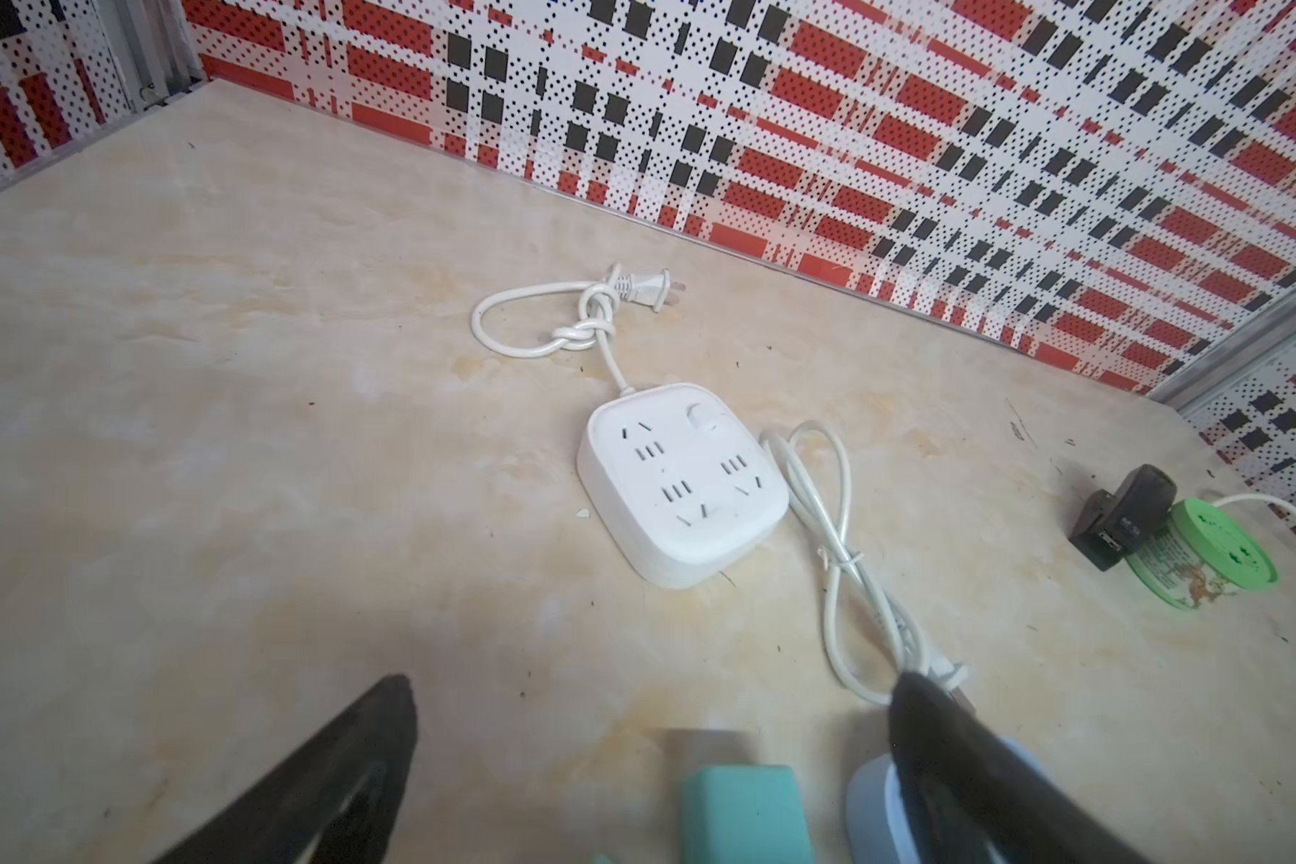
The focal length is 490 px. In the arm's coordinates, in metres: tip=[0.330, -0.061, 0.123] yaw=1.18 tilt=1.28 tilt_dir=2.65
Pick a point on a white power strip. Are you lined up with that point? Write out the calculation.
White power strip: at (686, 487)
Where the gripper would land if lowered vertically: (545, 820)
Offset right in the image ~ 0.048 m
Offset up in the image ~ 0.123 m
Image right, in the arm's axes = (cos(yaw), sin(yaw)) = (cos(1.18), sin(1.18)) = (0.381, 0.925)
Image up, in the arm's axes = (-sin(yaw), cos(yaw)) = (-0.925, 0.381)
Move = offset right * image right + offset up * image up = 0.048 * (0.381, 0.925) + 0.123 * (-0.925, 0.381) = (-0.095, 0.091) m
Goal = tip + move = (0.330, -0.061) + (-0.095, 0.091) = (0.235, 0.030) m
Length of the move = sqrt((-0.095)**2 + 0.091**2) = 0.132 m
Lined up (within 0.02 m)? 0.132 >= 0.02, so no
